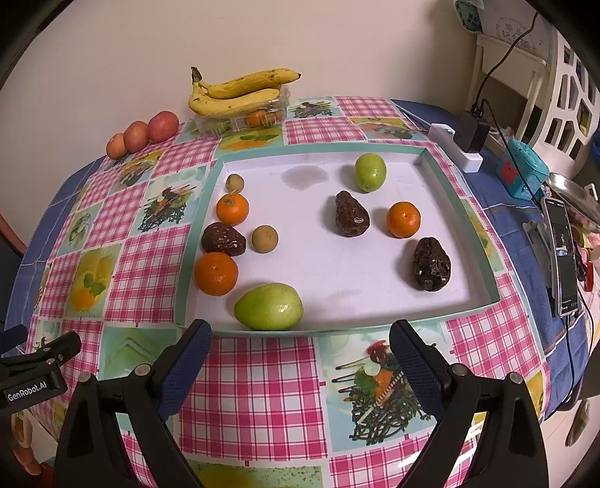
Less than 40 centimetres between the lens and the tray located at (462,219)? Yes
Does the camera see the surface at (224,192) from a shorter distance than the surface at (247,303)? No
